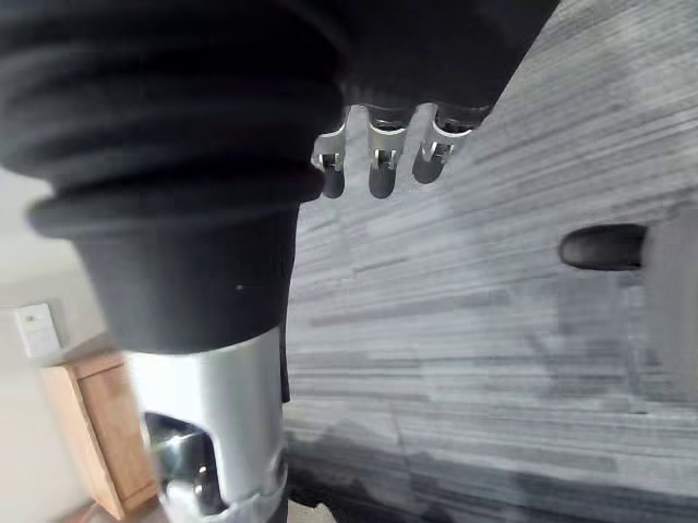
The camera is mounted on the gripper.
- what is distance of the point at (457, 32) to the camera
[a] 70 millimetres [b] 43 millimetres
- [a] 70 millimetres
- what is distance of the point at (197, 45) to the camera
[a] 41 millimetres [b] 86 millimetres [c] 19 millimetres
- [a] 41 millimetres
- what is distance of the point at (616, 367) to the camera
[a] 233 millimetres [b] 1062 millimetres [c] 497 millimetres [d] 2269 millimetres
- [c] 497 millimetres
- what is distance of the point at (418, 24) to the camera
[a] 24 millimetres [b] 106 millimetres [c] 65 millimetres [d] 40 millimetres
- [c] 65 millimetres
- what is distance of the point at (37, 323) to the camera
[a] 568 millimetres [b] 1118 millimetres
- [b] 1118 millimetres
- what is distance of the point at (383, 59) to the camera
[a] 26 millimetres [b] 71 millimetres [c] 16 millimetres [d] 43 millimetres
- [b] 71 millimetres
